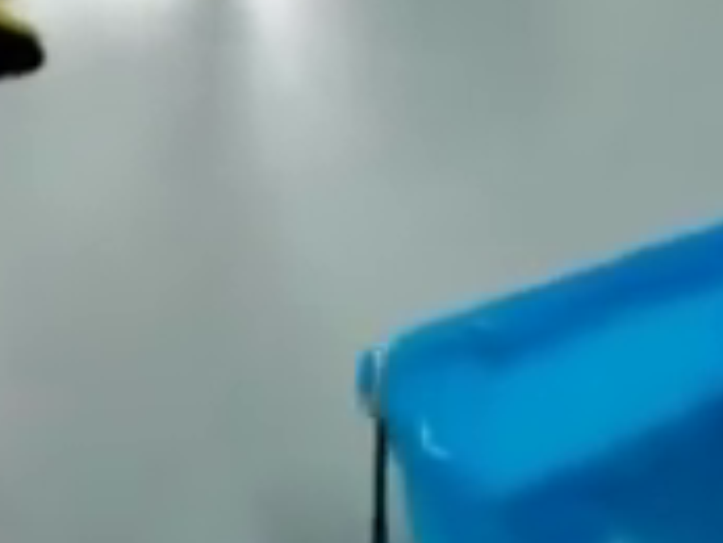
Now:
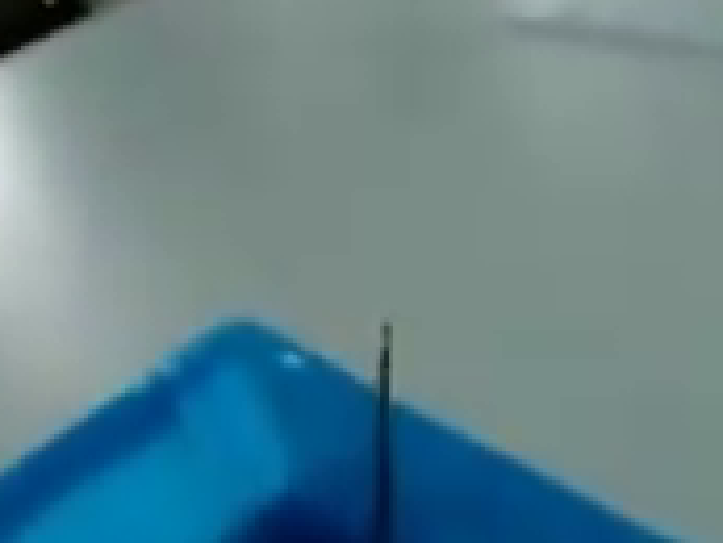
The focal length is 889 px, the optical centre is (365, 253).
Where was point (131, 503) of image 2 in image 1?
[657, 345]
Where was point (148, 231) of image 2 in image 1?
[582, 108]
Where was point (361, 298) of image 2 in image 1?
out of view
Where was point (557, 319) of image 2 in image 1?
out of view
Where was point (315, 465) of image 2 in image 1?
out of view
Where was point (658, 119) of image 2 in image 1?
out of view
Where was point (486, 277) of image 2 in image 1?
out of view
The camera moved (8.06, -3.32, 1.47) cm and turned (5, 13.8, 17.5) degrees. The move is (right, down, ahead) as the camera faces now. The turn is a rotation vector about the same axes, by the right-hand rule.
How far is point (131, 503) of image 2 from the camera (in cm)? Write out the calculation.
Same point in image 1: (657, 345)
Lens distortion: too large to triangulate
Estimated depth ≈ 19.7 cm
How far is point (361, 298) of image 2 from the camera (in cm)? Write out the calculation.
Same point in image 1: out of view, so can't triangulate
Estimated depth ≈ 30.7 cm
